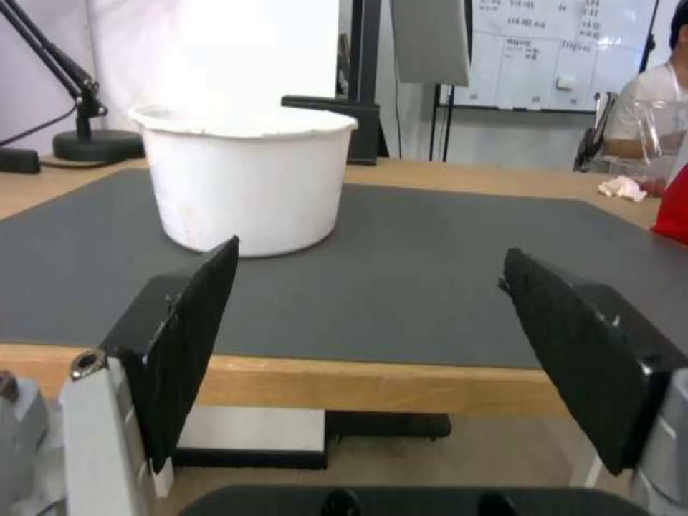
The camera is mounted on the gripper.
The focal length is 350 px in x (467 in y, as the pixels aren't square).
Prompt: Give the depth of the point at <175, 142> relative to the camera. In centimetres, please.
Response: About 29.4 centimetres

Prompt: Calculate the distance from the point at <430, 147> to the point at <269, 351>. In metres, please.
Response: About 2.839 metres

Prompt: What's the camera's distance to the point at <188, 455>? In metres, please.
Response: About 1.104 metres

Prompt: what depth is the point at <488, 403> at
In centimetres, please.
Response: About 22.9 centimetres

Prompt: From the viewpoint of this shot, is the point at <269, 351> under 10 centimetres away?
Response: No

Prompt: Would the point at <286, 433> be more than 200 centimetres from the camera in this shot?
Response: No

